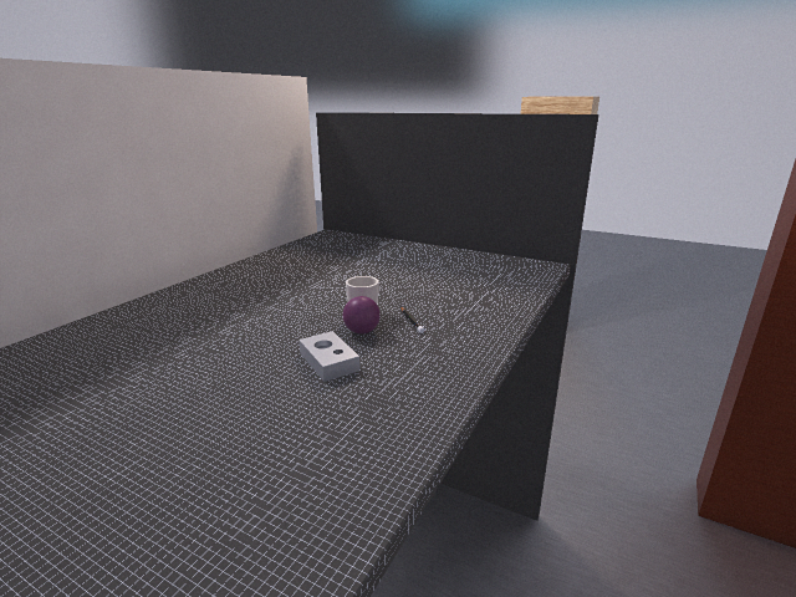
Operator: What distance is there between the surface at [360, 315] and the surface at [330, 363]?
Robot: roughly 0.13 m
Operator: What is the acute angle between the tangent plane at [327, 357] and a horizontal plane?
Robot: roughly 2°
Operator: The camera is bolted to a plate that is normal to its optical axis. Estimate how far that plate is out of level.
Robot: roughly 67°
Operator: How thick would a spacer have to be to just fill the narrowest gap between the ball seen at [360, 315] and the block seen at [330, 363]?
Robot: roughly 0.03 m
